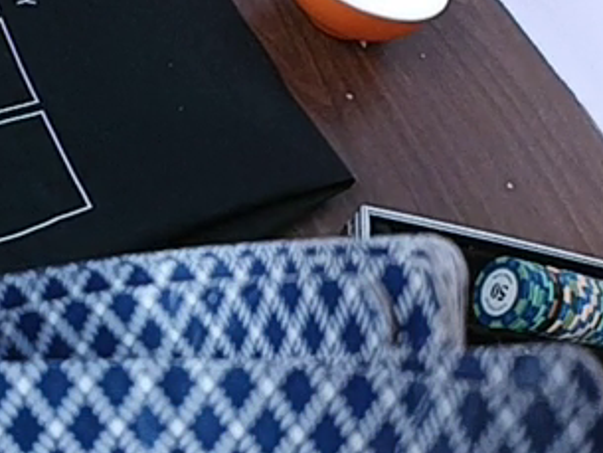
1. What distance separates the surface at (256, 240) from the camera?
33.6 cm
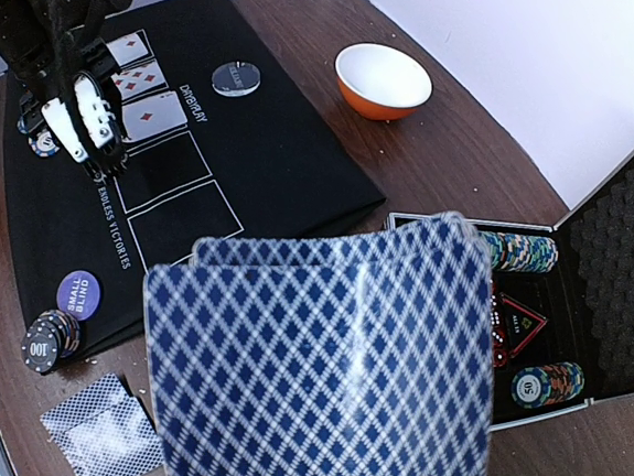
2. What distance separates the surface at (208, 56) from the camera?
44.4 cm
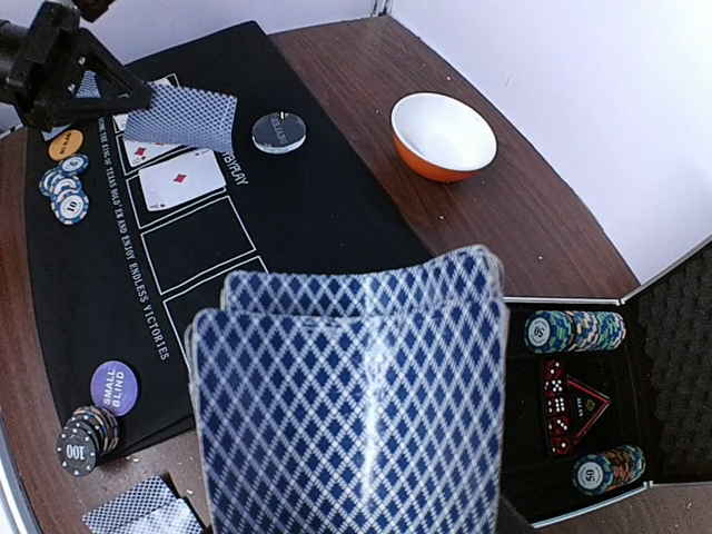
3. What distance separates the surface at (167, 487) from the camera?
22.6 cm
